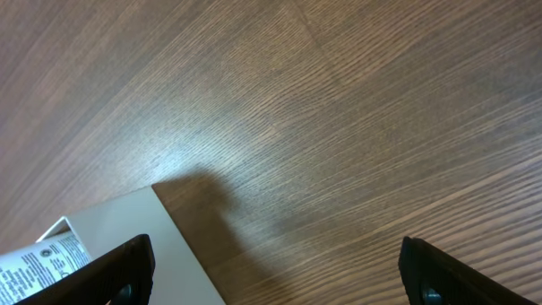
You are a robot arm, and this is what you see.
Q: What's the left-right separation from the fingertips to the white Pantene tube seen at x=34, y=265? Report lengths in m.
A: Compared with the fingertips, the white Pantene tube seen at x=34, y=265 sits off to the side by 0.207 metres left.
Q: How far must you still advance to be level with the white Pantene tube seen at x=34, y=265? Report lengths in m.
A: Along the tool axis, the white Pantene tube seen at x=34, y=265 sits beyond the tool tip by 0.101 metres.
